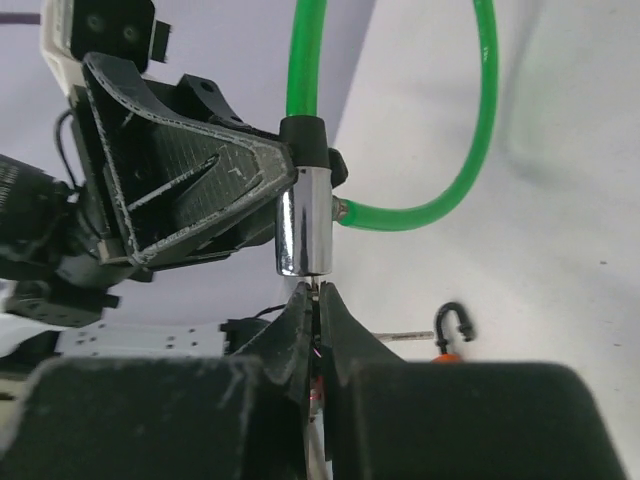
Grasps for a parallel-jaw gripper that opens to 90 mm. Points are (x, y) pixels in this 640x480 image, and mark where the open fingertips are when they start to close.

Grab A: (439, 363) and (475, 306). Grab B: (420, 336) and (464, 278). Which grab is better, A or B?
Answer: A

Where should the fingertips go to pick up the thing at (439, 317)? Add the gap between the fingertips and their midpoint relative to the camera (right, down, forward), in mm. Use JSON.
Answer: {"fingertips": [[438, 358], [475, 308]], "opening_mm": 58, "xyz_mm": [106, 73, 305]}

